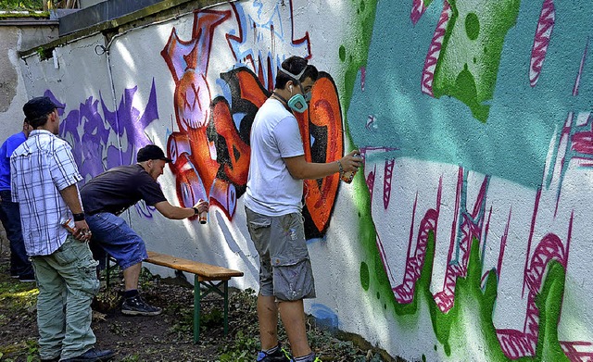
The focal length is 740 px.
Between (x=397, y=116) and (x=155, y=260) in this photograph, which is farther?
(x=155, y=260)

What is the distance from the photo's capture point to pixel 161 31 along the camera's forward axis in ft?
24.2

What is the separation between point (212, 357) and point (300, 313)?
3.69 feet

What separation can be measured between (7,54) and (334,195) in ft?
23.8

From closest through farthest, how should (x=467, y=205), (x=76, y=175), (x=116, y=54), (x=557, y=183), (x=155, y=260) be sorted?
(x=557, y=183), (x=467, y=205), (x=76, y=175), (x=155, y=260), (x=116, y=54)

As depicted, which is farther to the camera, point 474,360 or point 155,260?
point 155,260

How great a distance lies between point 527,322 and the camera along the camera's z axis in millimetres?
3598

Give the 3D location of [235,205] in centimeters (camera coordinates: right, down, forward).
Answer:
(-54, 22, 656)

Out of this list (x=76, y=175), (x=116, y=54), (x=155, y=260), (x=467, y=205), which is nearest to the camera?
(x=467, y=205)

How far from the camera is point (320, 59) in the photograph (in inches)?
205

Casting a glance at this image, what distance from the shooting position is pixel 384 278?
4.73m

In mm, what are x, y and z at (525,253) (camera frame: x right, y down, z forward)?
(1120, 353, 3592)

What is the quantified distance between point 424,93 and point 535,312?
139cm

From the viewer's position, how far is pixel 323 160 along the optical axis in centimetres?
525

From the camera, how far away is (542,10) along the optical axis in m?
3.40

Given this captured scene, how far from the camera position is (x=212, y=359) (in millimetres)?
5301

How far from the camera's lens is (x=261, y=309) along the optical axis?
187 inches

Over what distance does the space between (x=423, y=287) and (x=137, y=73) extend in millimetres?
4622

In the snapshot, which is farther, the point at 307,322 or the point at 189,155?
the point at 189,155

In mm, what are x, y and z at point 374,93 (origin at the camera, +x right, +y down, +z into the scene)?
(498, -559, 4672)

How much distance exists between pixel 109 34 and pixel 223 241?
3.07 m

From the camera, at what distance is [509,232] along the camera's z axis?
370cm

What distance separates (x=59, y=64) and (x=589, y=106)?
8.07 meters
